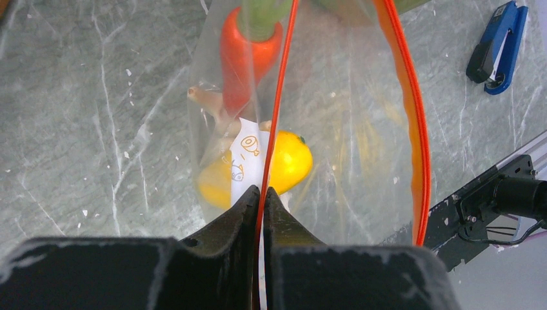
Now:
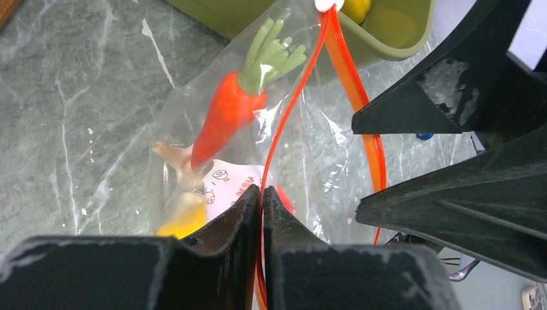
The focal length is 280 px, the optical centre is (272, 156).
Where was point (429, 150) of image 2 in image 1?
[497, 107]
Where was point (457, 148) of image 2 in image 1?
[532, 106]
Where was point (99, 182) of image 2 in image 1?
[139, 126]
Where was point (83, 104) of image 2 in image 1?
[120, 43]
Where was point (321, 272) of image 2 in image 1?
on the gripper
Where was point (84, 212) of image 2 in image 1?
[126, 155]
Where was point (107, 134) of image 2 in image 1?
[145, 75]
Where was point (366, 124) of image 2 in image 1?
moved
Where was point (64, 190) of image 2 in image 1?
[107, 133]
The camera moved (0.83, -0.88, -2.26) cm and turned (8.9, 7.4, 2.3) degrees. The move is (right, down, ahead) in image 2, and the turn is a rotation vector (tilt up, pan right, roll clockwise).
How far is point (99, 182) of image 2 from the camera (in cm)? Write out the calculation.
Match in image 1: (139, 126)
Lens distortion: small
With the camera's turn undone = (139, 126) rotated by (-8.9, -7.4, -2.3) degrees = (92, 176)
Disparity in x = 92 - 99 = -7 px, too small to triangulate
Depth ≈ 28.4 cm
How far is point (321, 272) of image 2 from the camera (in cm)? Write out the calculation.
Match in image 1: it moves with the camera, so can't triangulate
Depth ≈ 3.2 cm
